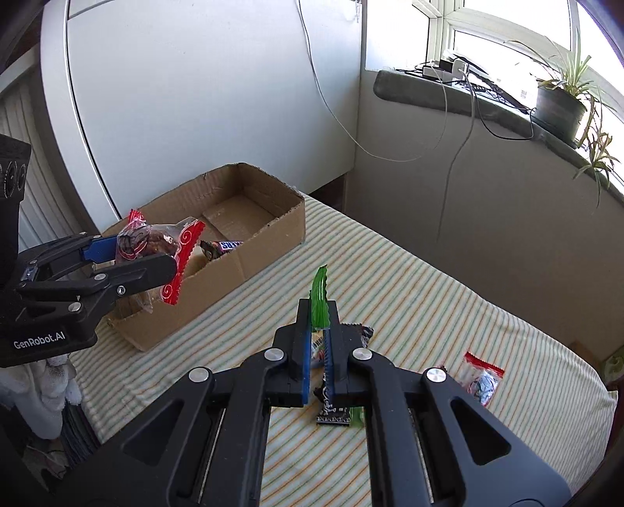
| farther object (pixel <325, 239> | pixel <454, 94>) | Pixel <454, 94>. |
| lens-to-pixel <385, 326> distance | 9.0 inches. |
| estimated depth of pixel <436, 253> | 24.9 inches. |
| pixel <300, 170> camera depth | 21.8 inches. |
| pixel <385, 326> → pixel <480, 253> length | 18.7 inches. |
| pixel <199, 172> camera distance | 14.2 inches. |
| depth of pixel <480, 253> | 20.6 inches. |
